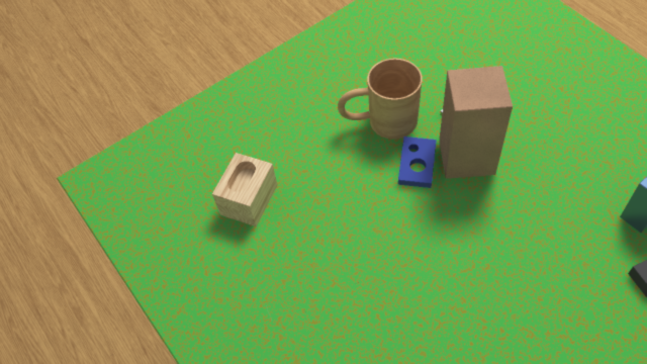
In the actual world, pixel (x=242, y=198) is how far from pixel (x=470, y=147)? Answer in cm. 29 cm
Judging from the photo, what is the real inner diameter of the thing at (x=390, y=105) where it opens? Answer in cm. 7 cm
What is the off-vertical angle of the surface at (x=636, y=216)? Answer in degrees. 0°
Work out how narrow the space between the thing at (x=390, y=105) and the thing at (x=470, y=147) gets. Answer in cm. 4 cm
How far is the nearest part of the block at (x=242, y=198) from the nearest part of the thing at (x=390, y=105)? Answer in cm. 12 cm
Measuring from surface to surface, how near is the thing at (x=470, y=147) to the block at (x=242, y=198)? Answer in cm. 22 cm
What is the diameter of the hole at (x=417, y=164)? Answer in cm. 2 cm
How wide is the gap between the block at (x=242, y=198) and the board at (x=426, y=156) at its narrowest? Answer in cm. 16 cm
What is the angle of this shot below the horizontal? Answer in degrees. 57°
